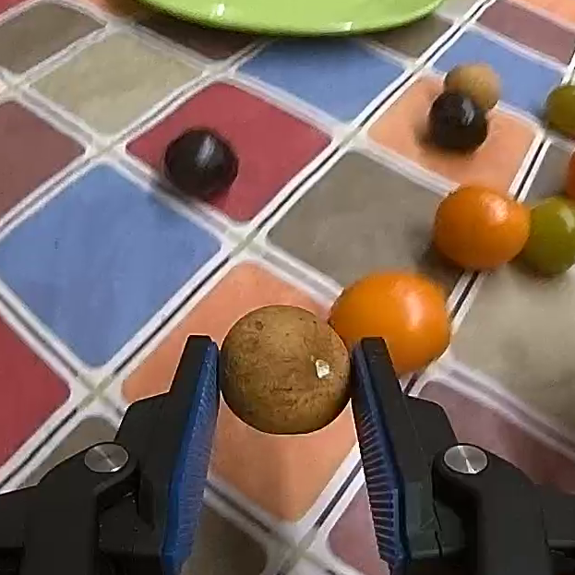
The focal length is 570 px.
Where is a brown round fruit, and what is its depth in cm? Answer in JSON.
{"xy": [285, 368], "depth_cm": 10.7}
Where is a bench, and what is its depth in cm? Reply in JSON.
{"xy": [97, 246], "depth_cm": 20.0}
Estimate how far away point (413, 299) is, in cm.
16.4
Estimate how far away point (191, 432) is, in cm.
8.9
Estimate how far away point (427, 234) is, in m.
0.216
